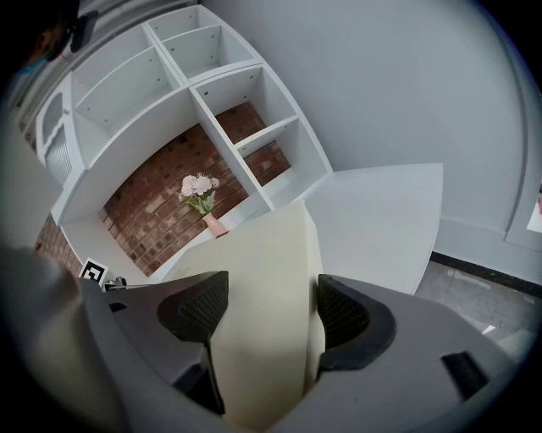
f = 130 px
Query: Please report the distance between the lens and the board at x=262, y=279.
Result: 93 mm
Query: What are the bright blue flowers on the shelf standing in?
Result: The flowers are whitish, not blue, and stand in a pinkish vase.
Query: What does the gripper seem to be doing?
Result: Holding a pale, cream-coloured object near a shelving unit
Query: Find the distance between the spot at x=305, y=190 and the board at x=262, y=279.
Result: 391 mm
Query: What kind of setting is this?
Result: It is an indoor space with a white shelving unit and plain pale walls.
